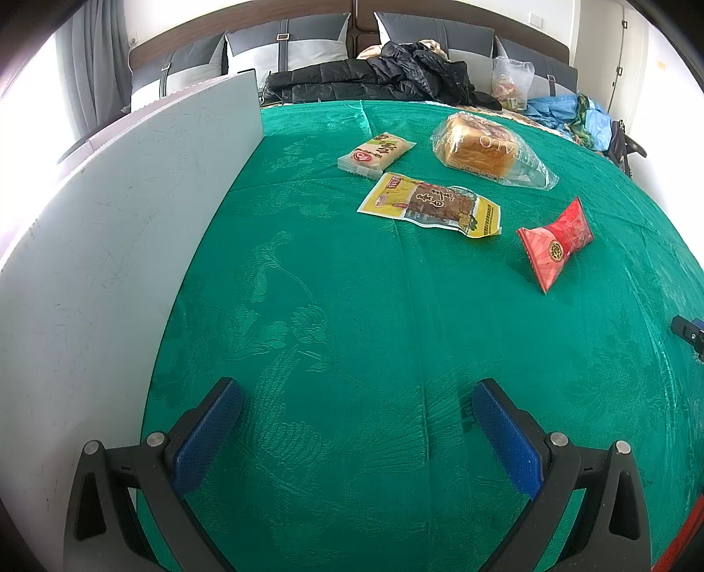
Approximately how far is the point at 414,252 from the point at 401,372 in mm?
78

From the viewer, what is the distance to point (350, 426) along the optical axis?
0.10m

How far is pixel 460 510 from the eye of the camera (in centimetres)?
8.0

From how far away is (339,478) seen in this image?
0.297 ft

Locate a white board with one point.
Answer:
(110, 242)

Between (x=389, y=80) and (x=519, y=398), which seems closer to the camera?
(x=519, y=398)

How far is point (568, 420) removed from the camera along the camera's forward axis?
0.10 metres

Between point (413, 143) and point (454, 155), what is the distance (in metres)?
0.06

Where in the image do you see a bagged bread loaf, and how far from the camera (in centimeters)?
[480, 148], 20.5 centimeters

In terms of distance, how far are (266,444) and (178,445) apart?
43 millimetres

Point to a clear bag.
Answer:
(511, 82)

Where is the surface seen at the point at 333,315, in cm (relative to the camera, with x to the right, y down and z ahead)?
(-1.1, 0.7, 13.5)

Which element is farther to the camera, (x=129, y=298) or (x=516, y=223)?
(x=516, y=223)

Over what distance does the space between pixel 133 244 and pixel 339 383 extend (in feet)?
0.40

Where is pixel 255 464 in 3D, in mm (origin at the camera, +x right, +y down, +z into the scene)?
(-41, 67, 92)

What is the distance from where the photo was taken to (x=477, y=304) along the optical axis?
139 millimetres

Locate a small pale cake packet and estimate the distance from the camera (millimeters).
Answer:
(376, 154), 213 millimeters

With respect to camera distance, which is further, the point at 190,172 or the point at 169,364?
the point at 190,172

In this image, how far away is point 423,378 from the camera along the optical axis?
0.12 meters

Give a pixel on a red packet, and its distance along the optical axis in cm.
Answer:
(557, 244), 14.0 cm

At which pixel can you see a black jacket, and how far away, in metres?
[383,77], 0.699 metres

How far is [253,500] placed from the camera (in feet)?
0.27

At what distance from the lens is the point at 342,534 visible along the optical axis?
76mm
